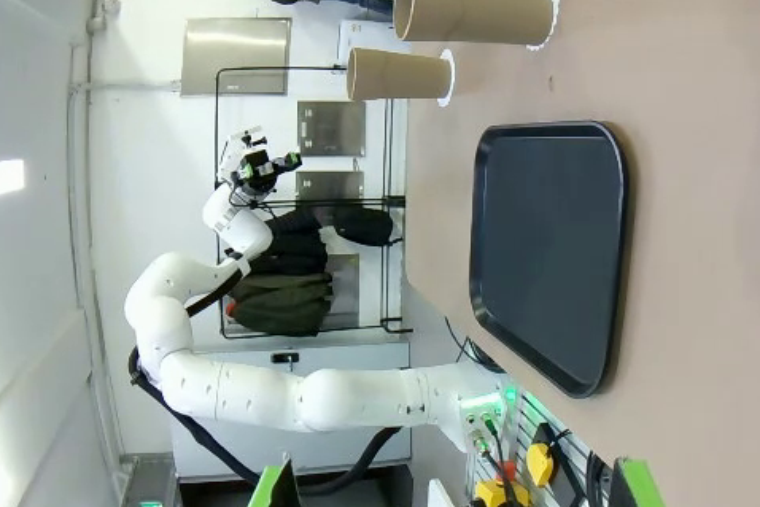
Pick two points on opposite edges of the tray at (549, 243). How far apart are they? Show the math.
Actual span ≈ 26.5 cm
Edge pixels: (542, 372), (555, 123)
Span in the image = √((555 − 542)² + (372 − 123)²) = 249 px
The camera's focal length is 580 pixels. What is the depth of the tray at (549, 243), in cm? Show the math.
Depth = focal length × actual span / span in the image = 580 × 26.5 / 249 = 61.7 cm
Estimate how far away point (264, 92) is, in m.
3.928
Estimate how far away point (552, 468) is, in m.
0.889
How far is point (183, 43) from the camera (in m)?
3.632
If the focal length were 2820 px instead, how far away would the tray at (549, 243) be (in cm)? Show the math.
Depth = focal length × actual span / span in the image = 2820 × 26.5 / 249 = 300.1 cm
